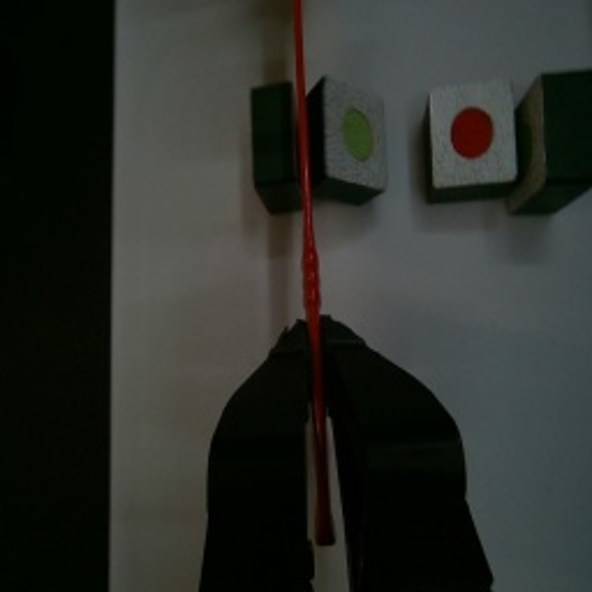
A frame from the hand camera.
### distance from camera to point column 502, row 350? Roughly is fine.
Point column 502, row 350 sits 176 millimetres from the camera.

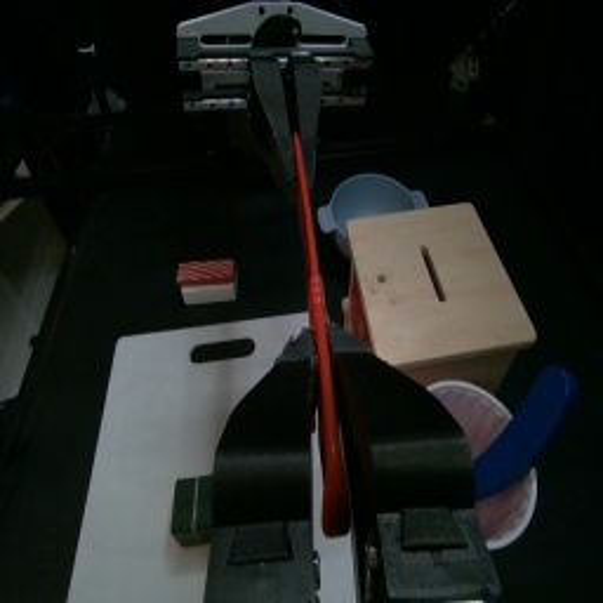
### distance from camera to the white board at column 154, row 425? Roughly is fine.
The white board at column 154, row 425 sits 414 millimetres from the camera.

